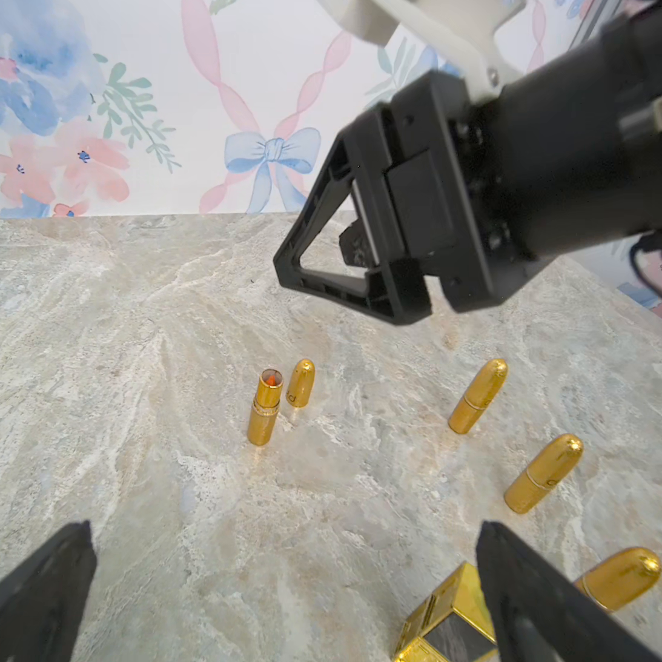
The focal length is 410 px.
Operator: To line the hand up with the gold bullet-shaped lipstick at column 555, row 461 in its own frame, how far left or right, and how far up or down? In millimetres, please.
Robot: 179 mm to the right / 120 mm down.
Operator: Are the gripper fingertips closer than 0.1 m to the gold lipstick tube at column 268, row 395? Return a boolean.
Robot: False
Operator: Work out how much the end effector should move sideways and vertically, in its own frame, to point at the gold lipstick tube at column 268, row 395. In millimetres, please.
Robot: 12 mm to the left / 86 mm down.
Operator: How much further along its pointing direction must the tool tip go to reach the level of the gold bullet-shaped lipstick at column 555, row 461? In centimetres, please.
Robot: 13.5 cm.
